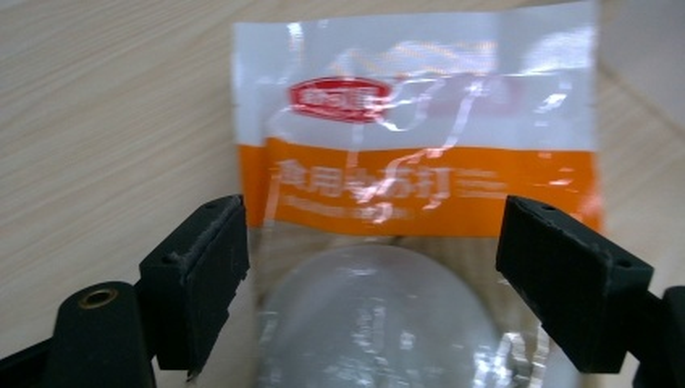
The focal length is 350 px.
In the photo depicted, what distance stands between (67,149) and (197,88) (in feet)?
0.250

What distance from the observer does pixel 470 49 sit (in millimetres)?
153

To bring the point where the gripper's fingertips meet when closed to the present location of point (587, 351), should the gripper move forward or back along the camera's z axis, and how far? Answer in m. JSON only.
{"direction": "back", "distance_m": 0.043}

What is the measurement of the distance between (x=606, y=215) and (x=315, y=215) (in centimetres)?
15.3

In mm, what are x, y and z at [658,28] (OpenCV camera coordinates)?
(212, -112, 235)

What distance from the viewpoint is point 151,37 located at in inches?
8.75

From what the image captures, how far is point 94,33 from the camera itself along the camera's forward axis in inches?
8.75

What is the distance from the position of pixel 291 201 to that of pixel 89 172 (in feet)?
0.391

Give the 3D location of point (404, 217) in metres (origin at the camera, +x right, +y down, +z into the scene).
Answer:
(0.025, 0.009, 0.141)

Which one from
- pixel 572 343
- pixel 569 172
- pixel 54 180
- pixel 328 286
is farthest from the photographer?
pixel 54 180

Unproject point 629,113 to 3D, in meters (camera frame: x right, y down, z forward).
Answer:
(0.171, -0.048, 0.207)

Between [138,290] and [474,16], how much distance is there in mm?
159

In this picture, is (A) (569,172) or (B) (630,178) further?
(B) (630,178)

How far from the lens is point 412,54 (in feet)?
0.517

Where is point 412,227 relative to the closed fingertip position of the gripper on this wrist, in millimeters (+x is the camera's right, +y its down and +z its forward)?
(18, 6, 26)

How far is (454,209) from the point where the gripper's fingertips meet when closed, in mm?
43

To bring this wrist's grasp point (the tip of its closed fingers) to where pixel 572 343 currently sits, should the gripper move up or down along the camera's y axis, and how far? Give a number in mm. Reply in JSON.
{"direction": "down", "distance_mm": 24}

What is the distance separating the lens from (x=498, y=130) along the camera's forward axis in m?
0.147

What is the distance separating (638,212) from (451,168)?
0.389 ft

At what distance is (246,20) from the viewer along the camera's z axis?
23.1 cm

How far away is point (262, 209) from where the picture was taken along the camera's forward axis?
140 mm

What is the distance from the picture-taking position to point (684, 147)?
7.82 inches

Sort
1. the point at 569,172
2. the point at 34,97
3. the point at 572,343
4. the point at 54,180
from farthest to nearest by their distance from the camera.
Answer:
the point at 34,97, the point at 54,180, the point at 569,172, the point at 572,343

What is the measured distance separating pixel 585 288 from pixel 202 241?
7.9 centimetres

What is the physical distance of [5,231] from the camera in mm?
167

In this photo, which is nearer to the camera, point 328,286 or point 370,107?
point 328,286
